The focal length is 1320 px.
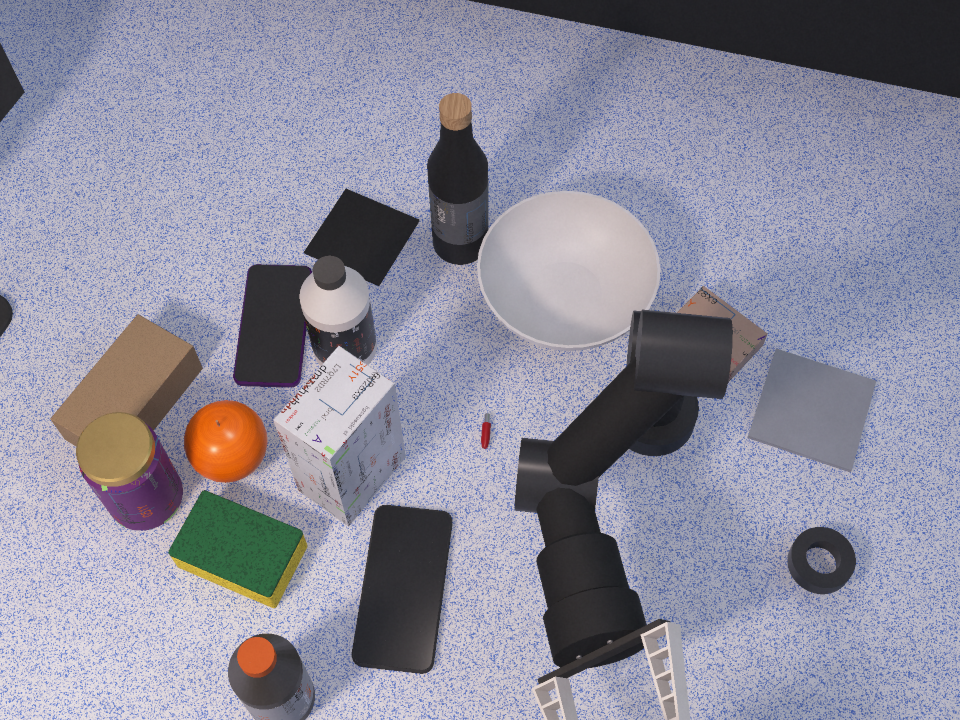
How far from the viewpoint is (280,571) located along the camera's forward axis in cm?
120.9

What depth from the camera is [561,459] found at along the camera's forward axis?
1.140m

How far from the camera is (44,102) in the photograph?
1.508m

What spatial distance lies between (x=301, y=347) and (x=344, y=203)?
0.601ft

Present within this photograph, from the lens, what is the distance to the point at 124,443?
1176mm

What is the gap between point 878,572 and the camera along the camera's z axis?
1.246m

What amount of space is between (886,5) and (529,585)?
2.378 ft

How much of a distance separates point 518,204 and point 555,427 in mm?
238

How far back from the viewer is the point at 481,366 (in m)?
1.349

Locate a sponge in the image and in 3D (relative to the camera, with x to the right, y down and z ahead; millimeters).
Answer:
[238, 548], at (-223, 174, 1220)

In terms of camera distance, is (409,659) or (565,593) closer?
(565,593)

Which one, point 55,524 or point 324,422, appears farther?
point 55,524

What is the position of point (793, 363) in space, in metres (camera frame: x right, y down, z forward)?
(0.318, 0.004, 1.342)

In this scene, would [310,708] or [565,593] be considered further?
[310,708]

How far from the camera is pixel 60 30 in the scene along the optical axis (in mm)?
1556

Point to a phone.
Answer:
(402, 589)

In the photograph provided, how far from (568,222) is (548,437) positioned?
9.47 inches

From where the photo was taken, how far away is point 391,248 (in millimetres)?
1411

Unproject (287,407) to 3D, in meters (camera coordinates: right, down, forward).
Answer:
(-0.167, 0.041, 1.145)
